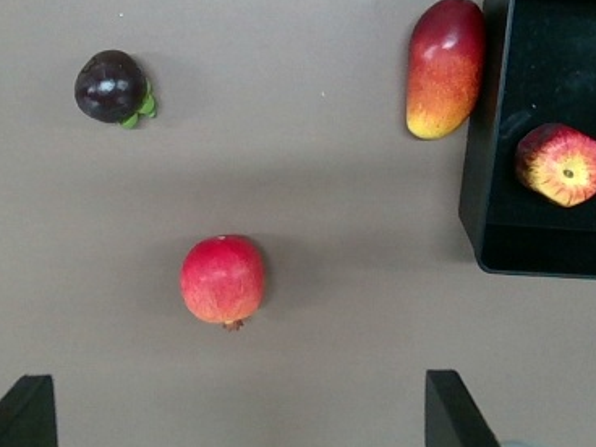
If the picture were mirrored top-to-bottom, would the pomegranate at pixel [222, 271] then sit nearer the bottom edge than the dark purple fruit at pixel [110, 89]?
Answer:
no
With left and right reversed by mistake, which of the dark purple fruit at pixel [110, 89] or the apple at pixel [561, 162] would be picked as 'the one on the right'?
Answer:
the dark purple fruit
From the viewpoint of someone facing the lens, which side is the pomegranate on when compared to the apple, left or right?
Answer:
right
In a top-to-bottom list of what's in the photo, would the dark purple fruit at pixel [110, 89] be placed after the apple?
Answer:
no
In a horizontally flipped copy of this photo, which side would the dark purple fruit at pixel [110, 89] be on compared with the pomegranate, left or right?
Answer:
right
